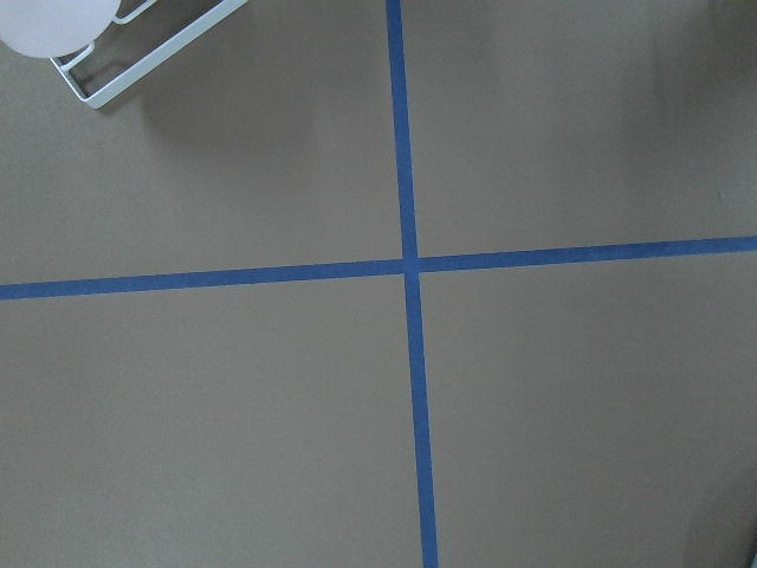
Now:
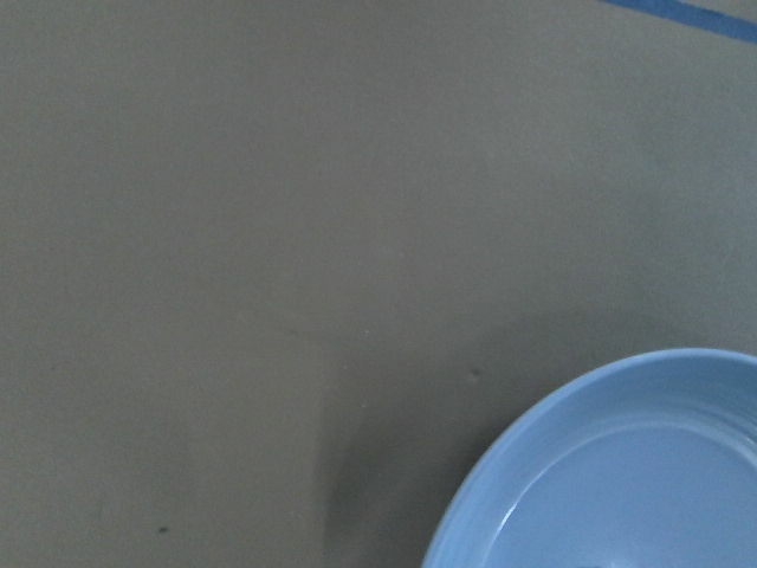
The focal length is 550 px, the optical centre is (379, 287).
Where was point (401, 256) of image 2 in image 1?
[695, 435]
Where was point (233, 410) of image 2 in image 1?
[626, 530]
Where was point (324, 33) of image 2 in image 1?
[629, 324]
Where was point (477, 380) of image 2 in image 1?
[749, 492]
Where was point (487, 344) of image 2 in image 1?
[752, 472]
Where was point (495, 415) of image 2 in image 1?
out of view
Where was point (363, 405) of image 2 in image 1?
[690, 516]
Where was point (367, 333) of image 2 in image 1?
[685, 479]
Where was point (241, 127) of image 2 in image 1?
[598, 387]
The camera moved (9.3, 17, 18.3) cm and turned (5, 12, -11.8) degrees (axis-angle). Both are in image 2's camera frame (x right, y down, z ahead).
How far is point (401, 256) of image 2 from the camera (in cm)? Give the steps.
Same point in image 1: (695, 435)
Lens distortion: small
Without the rotation = (695, 435) rotated by (-5, -12, 11.8) degrees = (526, 520)
Disparity in y = 520 - 256 = 264 px
Pixels from centre = 520 - 287 = 233 px
Depth = (focal length × move down - pixels from centre × move ahead) / disparity = (550 × 17 - 233 × 18.3) / 264 = (9350 - 4263.9) / 264 = 5086.1 / 264 = 19.3 cm
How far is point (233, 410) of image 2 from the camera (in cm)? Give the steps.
Same point in image 1: (626, 530)
Lens distortion: small
Without the rotation = (626, 530) rotated by (-5, -12, 11.8) degrees = (449, 607)
Disparity in x = 449 - 233 = 216 px
Pixels from centre = 449 - 379 = 70 px
Depth = (focal length × move right - pixels from centre × move ahead) / disparity = (550 × 9.3 - 70 × 18.3) / 216 = (5115 - 1281) / 216 = 3834 / 216 = 17.8 cm
